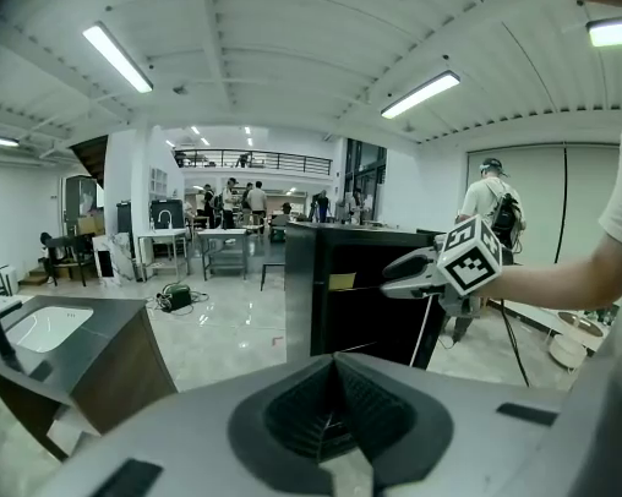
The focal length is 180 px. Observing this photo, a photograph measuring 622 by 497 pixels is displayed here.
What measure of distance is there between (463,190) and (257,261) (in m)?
4.339

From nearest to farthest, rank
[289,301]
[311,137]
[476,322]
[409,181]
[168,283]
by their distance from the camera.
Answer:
1. [289,301]
2. [476,322]
3. [168,283]
4. [409,181]
5. [311,137]

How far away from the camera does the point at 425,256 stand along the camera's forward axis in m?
0.296

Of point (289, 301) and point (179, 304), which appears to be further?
point (179, 304)

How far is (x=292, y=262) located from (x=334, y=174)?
5.023m

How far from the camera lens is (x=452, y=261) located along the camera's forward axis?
0.201 metres

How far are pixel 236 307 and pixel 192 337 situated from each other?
26.48 inches

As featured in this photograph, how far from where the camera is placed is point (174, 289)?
198.8 cm

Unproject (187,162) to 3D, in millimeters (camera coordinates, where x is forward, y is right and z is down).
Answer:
(5077, -3851, -2707)

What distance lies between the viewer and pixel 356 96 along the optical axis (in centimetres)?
233.3

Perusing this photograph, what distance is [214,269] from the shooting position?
3.441 meters

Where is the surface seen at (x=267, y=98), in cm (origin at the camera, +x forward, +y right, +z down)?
(259.6, -75.6, -245.1)

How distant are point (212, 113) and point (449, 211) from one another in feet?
15.643

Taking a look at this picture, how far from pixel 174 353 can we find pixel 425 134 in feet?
16.411

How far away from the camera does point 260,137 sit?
4.973 m

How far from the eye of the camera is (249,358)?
1.346m

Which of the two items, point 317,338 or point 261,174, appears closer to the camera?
point 317,338

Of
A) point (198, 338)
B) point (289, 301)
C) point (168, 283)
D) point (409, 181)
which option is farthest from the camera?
point (409, 181)

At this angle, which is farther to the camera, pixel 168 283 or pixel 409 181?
pixel 409 181

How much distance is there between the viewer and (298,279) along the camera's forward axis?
0.520 m

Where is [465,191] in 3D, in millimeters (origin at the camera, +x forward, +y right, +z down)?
(2770, 2905, -1153)

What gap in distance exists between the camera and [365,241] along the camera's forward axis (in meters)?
0.396

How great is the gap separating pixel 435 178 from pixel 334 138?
3091 millimetres
